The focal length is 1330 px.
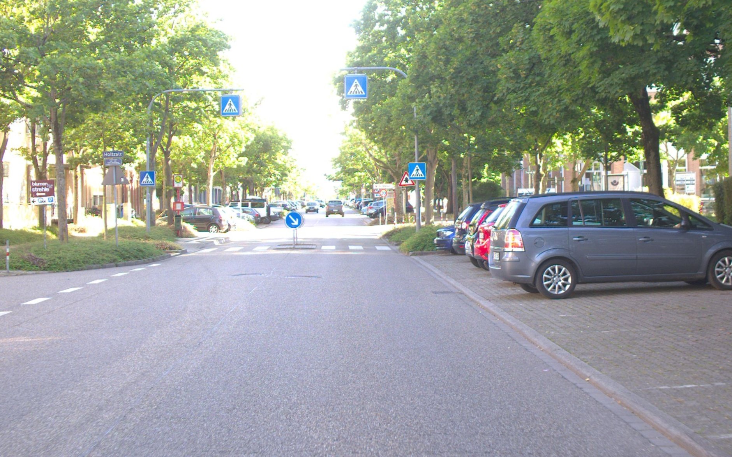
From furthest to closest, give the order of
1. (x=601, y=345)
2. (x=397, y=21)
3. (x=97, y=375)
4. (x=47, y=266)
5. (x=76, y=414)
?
(x=397, y=21) → (x=47, y=266) → (x=601, y=345) → (x=97, y=375) → (x=76, y=414)

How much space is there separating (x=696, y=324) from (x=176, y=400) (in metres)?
7.70

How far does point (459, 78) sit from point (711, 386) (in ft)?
78.4

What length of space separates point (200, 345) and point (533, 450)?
688 centimetres

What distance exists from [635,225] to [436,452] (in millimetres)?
12786

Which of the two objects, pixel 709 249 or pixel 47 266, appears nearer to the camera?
pixel 709 249

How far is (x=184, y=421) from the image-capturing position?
9589mm

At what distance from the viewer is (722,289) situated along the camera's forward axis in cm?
2117

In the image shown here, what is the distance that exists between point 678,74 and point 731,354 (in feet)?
50.0

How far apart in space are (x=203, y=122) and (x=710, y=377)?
2237 inches

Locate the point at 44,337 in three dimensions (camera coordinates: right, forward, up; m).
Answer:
(-4.04, 16.79, -1.36)

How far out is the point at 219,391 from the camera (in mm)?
11163

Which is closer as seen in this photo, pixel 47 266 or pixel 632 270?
pixel 632 270

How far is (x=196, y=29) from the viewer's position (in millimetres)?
58318

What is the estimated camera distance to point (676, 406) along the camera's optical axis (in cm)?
1006

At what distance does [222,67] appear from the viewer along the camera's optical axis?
60.9 meters

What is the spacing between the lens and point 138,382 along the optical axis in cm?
1183

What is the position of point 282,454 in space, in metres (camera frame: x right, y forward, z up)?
(-0.52, 8.27, -1.39)

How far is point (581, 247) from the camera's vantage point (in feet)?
66.8

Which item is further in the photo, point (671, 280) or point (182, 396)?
point (671, 280)

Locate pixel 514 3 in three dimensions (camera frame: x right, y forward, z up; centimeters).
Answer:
(433, 3885, 652)

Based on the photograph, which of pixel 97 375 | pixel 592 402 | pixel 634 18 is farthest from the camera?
pixel 634 18

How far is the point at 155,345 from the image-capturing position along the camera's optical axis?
15.0m
